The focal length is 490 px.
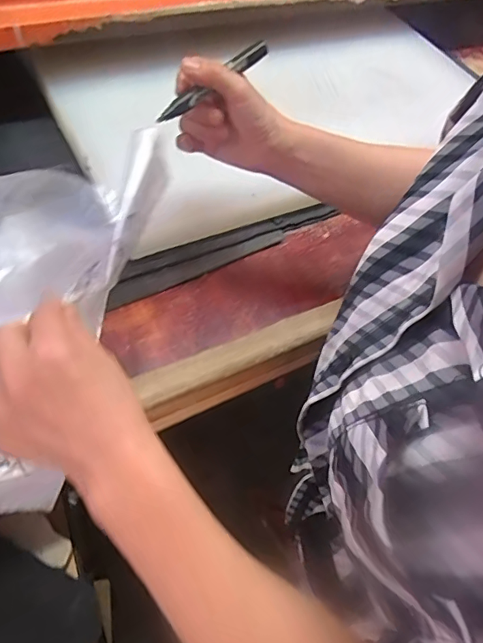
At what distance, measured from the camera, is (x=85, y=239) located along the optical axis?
1.519 ft

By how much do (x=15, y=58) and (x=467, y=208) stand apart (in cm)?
57.6

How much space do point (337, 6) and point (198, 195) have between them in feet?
1.38

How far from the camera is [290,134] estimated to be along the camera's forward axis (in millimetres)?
433

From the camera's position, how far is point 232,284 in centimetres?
54.5

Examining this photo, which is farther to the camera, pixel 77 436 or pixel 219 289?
pixel 219 289

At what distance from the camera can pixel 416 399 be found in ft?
0.72

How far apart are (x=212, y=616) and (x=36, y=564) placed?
0.32 m

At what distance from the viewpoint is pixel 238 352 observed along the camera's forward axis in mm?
471

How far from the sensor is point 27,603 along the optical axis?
0.47 metres

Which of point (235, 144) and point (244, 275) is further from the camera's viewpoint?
point (244, 275)

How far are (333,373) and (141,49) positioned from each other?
507mm

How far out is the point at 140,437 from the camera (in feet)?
0.90

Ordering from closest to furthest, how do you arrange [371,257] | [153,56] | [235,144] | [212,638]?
[212,638], [371,257], [235,144], [153,56]

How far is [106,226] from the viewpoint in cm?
46.9

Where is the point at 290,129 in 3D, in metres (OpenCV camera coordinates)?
(0.044, -0.170, 0.433)

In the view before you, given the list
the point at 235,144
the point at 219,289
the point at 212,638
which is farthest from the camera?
the point at 219,289

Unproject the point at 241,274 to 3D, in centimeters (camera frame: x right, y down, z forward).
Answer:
(0.0, -5.4, 55.5)

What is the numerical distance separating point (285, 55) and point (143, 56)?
0.21m

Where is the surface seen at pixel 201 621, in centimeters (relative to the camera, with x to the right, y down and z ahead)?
(-2.0, 15.1, 24.6)

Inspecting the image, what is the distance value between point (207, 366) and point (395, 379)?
0.776ft

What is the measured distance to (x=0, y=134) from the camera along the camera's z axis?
61.2cm

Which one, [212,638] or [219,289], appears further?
[219,289]
